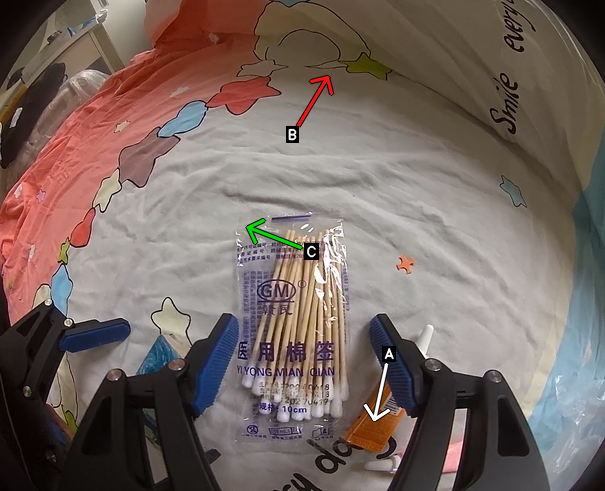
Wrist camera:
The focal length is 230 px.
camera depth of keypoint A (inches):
3.7
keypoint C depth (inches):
5.5
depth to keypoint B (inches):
7.7
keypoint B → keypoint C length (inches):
7.6
